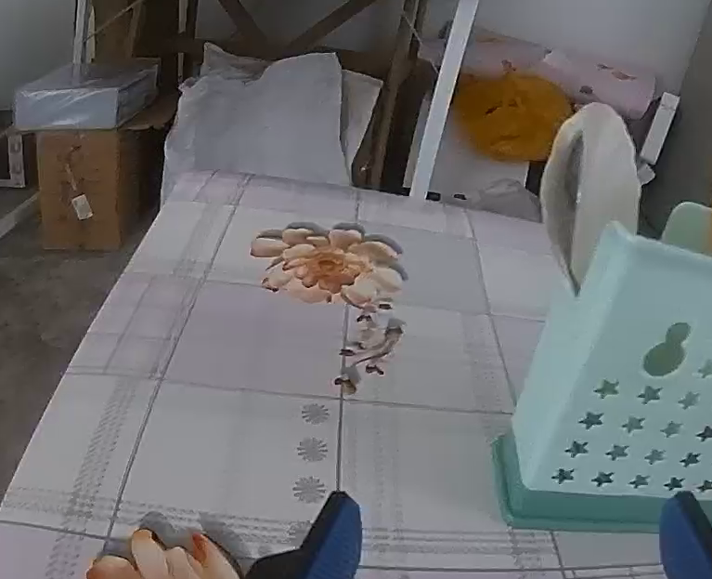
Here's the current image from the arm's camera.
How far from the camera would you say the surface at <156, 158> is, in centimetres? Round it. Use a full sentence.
From where the picture was taken, the surface at <156, 158> is about 143 centimetres away.

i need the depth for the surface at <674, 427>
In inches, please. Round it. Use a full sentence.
The estimated depth of the surface at <674, 427> from the camera is 8 inches.

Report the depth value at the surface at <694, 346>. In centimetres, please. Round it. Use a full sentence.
The surface at <694, 346> is at a depth of 18 centimetres.

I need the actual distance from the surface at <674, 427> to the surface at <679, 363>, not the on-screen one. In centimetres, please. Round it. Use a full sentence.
The surface at <674, 427> and the surface at <679, 363> are 4 centimetres apart.

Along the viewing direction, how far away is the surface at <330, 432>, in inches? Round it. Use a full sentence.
Seen from the camera, the surface at <330, 432> lies at a depth of 11 inches.

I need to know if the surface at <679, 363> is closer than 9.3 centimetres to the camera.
No

